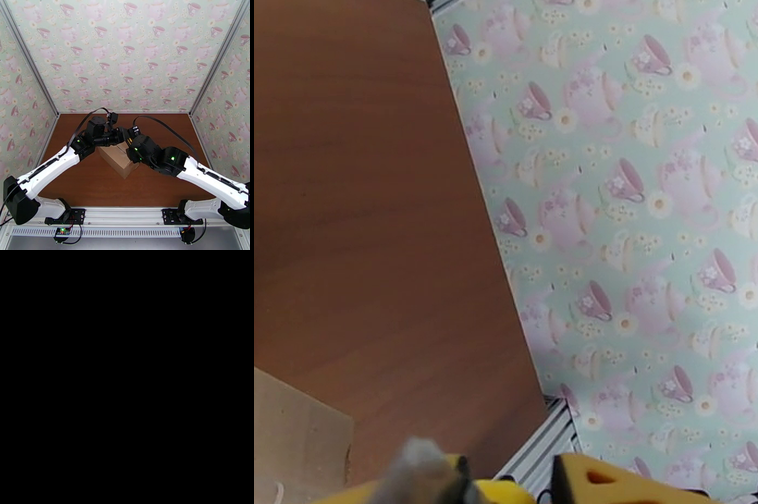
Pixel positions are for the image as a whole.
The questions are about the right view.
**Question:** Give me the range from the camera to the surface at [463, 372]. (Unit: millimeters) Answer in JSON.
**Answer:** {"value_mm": 553}

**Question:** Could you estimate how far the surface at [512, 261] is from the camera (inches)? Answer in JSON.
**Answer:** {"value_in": 29.9}

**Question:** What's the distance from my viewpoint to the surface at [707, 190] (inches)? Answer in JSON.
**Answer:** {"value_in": 23.5}

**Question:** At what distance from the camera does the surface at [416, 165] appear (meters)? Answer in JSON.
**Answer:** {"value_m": 0.571}

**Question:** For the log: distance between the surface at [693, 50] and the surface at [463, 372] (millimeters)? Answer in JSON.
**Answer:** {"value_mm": 539}

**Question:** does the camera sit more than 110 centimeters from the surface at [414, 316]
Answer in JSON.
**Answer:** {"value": false}

